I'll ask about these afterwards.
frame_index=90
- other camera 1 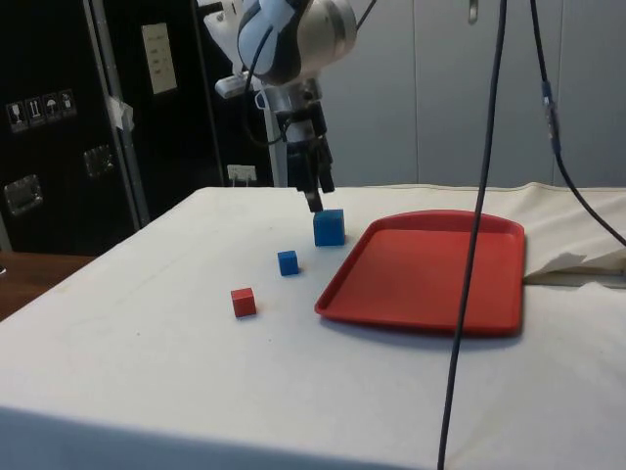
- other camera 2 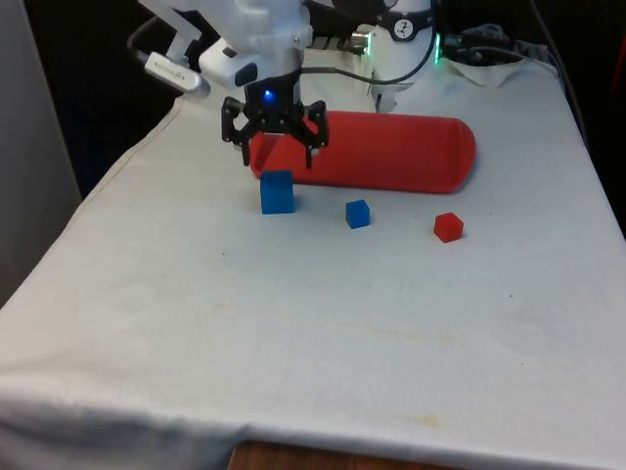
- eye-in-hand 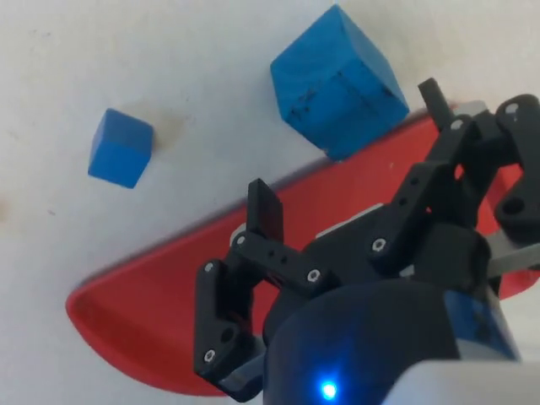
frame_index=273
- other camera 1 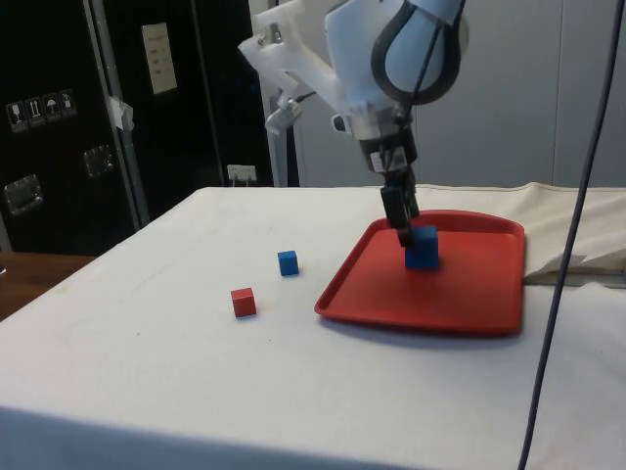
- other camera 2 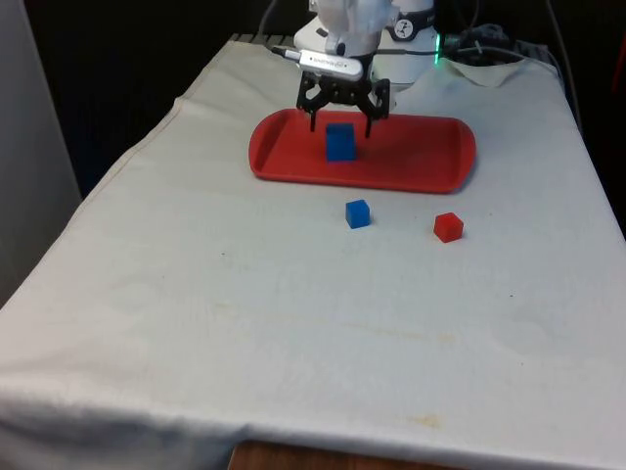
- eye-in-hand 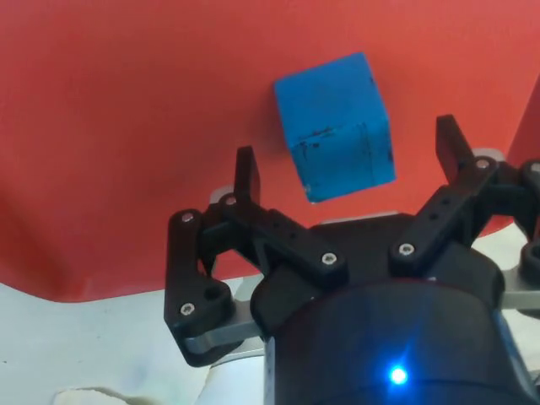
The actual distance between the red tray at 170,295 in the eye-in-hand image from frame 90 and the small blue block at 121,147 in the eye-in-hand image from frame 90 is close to 18.9cm.
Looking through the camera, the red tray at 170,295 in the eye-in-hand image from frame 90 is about 44.2cm away.
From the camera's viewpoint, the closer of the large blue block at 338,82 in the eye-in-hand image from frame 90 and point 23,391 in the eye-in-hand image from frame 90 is the large blue block at 338,82 in the eye-in-hand image from frame 90.
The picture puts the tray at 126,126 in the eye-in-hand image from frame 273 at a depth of 27.5cm.
